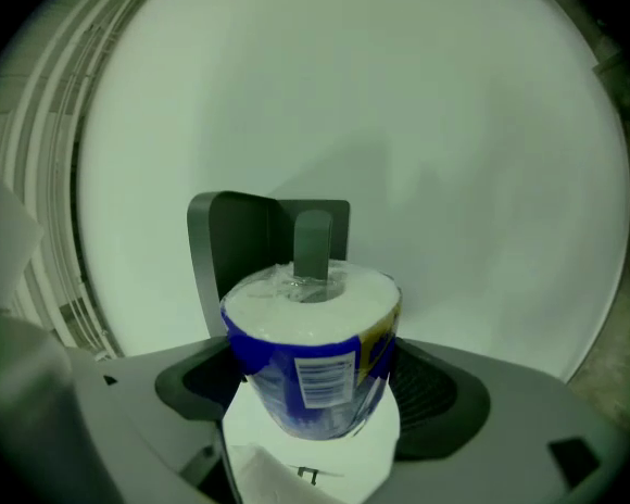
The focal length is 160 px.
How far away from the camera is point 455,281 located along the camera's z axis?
5.59 inches

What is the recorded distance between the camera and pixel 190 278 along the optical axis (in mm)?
225

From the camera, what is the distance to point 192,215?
8.2cm

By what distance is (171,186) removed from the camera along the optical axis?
0.649 ft

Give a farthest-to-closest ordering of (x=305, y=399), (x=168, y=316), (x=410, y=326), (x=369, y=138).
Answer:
1. (x=168, y=316)
2. (x=410, y=326)
3. (x=369, y=138)
4. (x=305, y=399)

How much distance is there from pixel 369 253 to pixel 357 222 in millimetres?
33

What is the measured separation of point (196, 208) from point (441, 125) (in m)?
0.22

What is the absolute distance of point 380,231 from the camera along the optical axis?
0.497ft

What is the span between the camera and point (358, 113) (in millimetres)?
129

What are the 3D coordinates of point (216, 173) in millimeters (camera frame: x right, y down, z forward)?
(-122, -98, 176)

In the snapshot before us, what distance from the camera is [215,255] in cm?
8.8

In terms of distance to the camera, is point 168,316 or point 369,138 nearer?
point 369,138

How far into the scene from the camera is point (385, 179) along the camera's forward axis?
0.458ft

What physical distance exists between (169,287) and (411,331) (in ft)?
1.30

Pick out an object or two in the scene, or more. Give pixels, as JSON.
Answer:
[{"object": "wrapped roll", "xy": [314, 367]}]

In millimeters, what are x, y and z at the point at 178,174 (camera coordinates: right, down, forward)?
(-202, -116, 190)

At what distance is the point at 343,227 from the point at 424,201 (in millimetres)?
82

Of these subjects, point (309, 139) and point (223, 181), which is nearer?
point (309, 139)
